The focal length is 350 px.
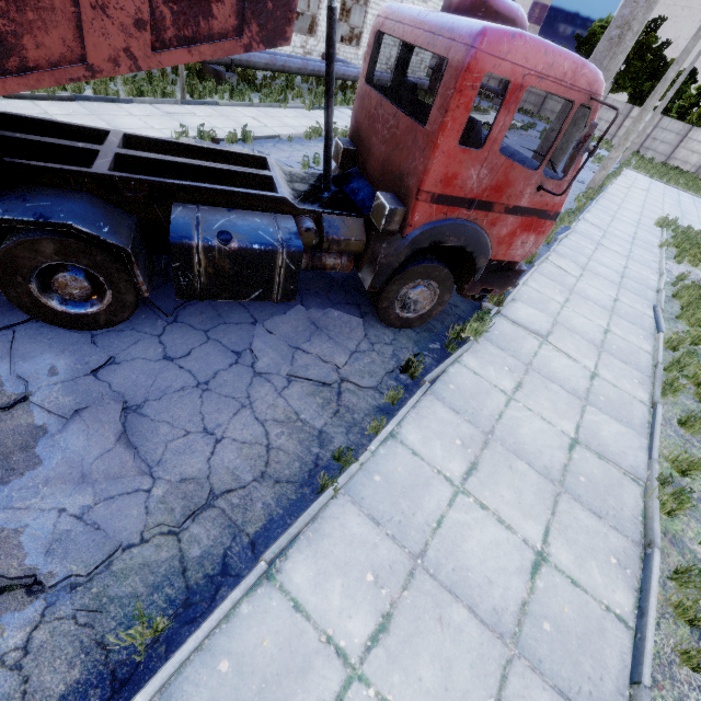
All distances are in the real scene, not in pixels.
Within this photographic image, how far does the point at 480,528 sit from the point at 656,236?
57.0 feet

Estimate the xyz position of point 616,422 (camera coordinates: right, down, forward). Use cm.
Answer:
(417, 112, 550)

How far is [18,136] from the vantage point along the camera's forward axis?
12.4 ft

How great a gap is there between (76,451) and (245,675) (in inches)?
93.2

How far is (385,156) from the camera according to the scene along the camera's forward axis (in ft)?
15.6

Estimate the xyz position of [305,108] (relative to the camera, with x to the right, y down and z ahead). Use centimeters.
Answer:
(-198, -1051, 1526)

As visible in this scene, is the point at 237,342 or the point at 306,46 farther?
the point at 306,46

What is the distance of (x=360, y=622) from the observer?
2916 millimetres

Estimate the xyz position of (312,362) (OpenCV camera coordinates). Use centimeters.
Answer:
(-52, 16, 486)

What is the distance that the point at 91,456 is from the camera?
10.6 ft

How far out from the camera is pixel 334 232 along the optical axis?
466 cm

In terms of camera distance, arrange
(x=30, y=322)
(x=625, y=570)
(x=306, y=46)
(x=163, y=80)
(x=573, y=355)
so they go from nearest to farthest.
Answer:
(x=625, y=570) → (x=30, y=322) → (x=573, y=355) → (x=163, y=80) → (x=306, y=46)

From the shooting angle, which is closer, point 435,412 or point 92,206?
point 92,206

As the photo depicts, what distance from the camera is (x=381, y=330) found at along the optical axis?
5734 mm

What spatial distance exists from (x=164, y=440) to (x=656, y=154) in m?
52.8

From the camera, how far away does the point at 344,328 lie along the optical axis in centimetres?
550

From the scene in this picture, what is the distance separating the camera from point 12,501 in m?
2.92

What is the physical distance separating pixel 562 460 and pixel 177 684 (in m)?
4.72

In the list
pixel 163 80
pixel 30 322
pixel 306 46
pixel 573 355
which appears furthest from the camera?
pixel 306 46

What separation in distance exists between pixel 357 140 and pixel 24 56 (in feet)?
13.8

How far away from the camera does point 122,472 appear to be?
326 centimetres

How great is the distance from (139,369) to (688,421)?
824 centimetres

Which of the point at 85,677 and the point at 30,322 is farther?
the point at 30,322
